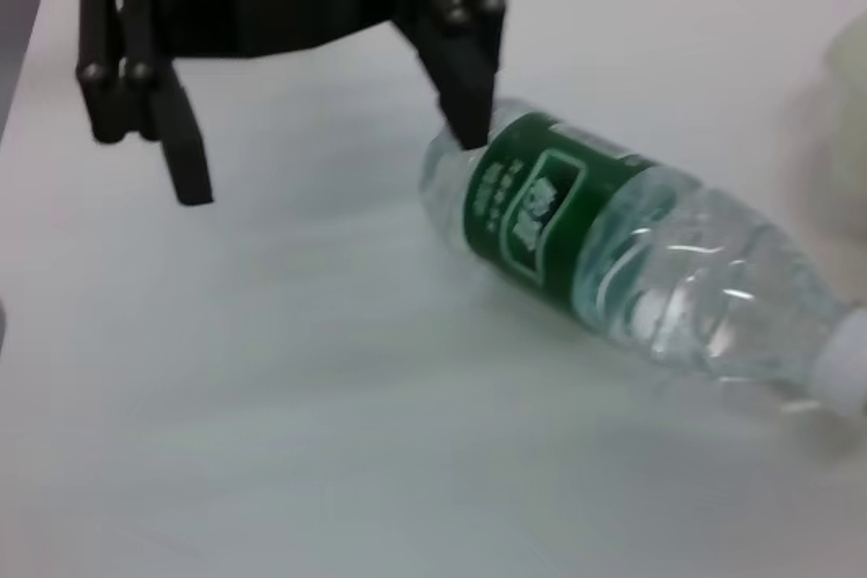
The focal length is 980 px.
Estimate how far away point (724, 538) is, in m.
0.298
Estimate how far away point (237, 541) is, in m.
0.317
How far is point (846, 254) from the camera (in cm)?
37.2
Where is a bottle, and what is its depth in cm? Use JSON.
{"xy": [655, 259], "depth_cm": 31.6}
